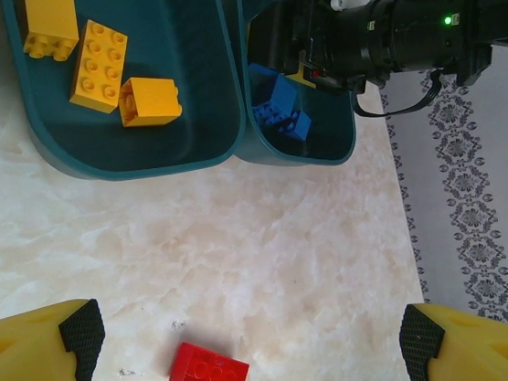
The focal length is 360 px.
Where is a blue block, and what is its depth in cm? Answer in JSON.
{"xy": [294, 128], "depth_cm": 39.7}
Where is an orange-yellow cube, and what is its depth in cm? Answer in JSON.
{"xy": [148, 100], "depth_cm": 28.5}
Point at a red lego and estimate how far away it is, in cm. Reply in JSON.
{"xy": [205, 372], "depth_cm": 29.3}
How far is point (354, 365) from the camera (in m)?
0.449
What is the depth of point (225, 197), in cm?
36.3
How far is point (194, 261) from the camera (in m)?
0.328
